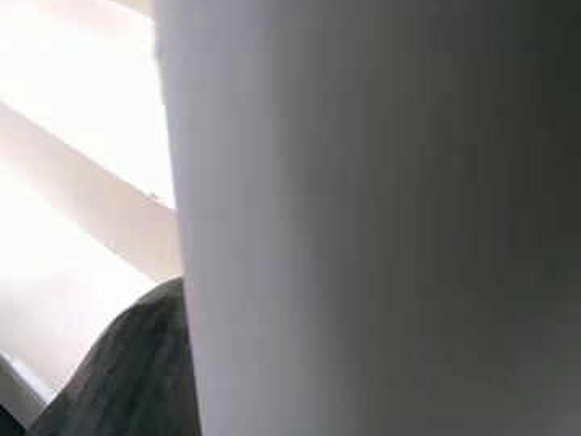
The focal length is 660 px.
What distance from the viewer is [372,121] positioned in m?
0.04

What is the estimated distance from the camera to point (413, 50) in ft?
0.14

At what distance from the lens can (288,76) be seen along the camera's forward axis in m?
0.04

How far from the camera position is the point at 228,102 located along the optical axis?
1.90 inches

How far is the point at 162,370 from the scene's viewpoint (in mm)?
66

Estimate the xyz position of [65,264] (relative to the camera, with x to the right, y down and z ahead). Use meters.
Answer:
(-0.055, 0.011, 0.160)

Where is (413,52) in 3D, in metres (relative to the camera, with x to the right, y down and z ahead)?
(0.008, -0.011, 0.043)

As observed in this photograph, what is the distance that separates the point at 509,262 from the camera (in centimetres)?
4.8

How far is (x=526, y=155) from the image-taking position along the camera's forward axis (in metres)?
0.04

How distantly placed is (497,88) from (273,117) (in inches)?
0.61

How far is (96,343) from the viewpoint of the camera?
0.07m

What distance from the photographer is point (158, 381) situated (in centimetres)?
6.5

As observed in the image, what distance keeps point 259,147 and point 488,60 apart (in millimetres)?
17

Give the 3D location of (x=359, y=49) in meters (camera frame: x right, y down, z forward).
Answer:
(0.005, -0.011, 0.043)
